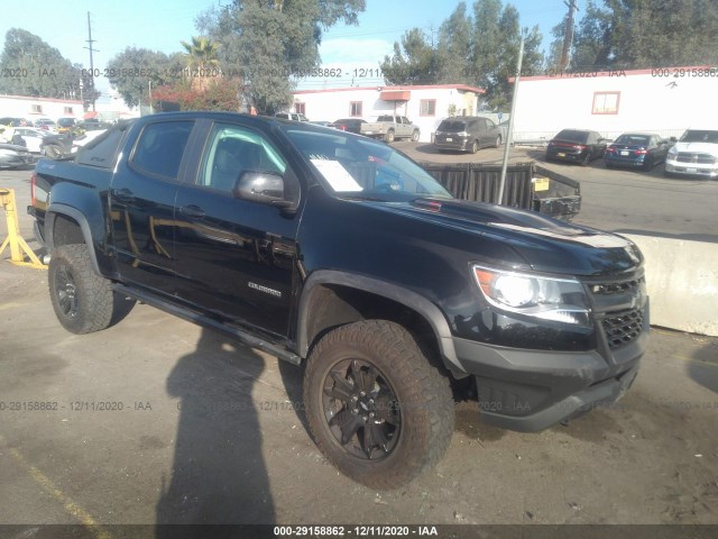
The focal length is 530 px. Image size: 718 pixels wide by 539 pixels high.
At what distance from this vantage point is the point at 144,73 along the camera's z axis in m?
34.2

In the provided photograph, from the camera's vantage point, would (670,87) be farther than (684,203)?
Yes

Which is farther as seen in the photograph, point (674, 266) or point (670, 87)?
point (670, 87)

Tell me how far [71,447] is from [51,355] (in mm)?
1534

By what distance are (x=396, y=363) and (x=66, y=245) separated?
141 inches

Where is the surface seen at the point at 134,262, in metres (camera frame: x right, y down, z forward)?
(-1.71, -0.06, 4.05)

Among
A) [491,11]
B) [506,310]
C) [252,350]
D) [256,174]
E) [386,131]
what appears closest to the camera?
[506,310]

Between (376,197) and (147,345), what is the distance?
2.64 meters

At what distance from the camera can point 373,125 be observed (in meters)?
30.0

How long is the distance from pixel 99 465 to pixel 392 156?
2806 millimetres

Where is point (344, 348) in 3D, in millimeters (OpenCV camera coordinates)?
(-74, 415, 2803)

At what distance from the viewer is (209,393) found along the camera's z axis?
150 inches

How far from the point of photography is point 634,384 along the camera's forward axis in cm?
419

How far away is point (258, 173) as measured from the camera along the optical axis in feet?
9.43

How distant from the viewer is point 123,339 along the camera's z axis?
4762mm

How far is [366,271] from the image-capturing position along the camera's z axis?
8.74 ft

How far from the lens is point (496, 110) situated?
53.4 metres

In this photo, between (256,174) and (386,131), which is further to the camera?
(386,131)

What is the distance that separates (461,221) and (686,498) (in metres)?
1.91

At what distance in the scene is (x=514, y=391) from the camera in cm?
242

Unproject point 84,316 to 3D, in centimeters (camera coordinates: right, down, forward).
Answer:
(-235, 40, 458)

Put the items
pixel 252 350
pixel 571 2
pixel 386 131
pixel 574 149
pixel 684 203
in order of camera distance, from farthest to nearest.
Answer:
pixel 571 2 → pixel 386 131 → pixel 574 149 → pixel 684 203 → pixel 252 350

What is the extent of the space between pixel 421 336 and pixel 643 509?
56.9 inches
